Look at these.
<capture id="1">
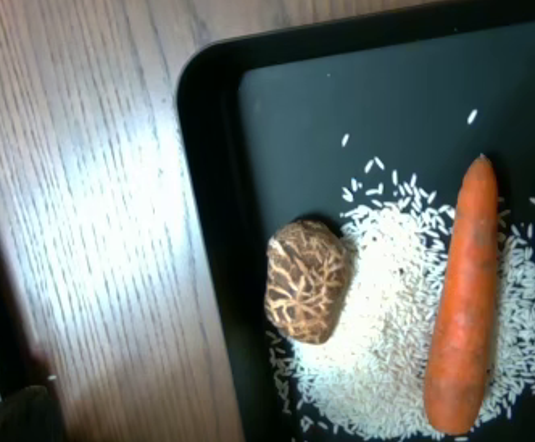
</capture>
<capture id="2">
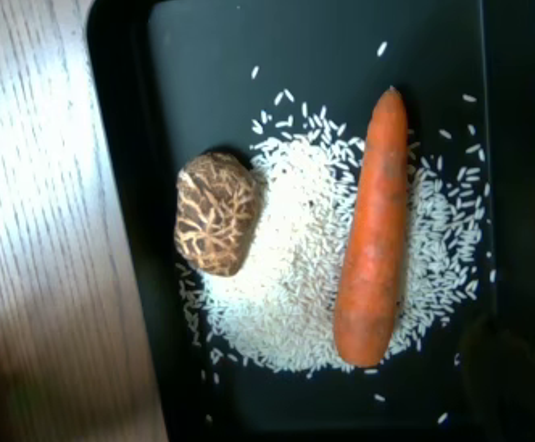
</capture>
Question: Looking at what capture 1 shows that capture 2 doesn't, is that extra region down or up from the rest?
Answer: Up.

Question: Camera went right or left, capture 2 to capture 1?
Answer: Left.

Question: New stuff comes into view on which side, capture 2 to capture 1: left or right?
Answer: Left.

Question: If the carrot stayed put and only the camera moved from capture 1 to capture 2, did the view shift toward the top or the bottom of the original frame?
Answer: The bottom.

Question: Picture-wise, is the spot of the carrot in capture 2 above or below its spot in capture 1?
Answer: Above.

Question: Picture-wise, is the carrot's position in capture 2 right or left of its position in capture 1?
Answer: Left.

